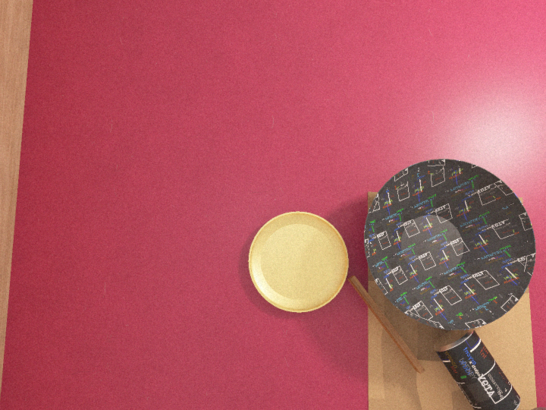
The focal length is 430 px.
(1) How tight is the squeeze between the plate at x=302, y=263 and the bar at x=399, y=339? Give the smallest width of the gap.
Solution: Roughly 0.004 m
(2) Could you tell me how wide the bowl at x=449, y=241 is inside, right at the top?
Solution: Roughly 0.252 m
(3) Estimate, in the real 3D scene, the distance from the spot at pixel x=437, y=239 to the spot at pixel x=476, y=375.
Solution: Roughly 0.210 m
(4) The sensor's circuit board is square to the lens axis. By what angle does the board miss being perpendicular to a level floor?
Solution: Roughly 80 deg
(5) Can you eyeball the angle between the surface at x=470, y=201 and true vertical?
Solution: Roughly 48 deg
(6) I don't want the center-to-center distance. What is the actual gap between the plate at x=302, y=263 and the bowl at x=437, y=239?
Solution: Roughly 0.055 m
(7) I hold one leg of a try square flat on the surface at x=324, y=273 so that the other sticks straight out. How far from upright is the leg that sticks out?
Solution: Roughly 0 deg
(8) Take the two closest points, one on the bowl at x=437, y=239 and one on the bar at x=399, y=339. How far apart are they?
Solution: Roughly 0.041 m
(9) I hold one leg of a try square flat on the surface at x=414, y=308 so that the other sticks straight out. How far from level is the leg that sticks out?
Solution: Roughly 43 deg
